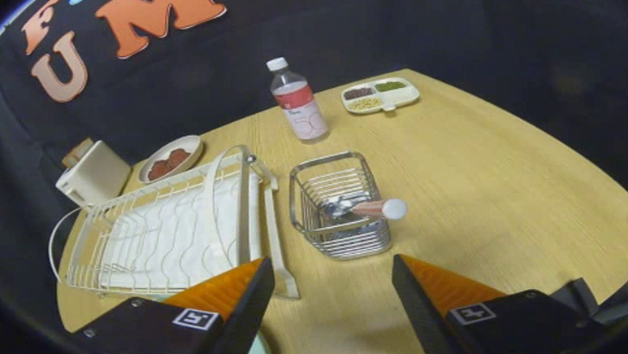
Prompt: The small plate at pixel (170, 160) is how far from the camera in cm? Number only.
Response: 58.4

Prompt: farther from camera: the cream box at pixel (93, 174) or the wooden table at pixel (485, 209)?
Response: cream box

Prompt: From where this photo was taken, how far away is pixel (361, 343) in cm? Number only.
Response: 19.7

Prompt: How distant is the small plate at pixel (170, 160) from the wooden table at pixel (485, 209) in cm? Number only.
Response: 64.4

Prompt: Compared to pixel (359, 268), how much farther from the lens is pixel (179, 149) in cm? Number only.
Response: 35.3

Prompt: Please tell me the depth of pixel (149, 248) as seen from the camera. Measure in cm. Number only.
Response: 37.2

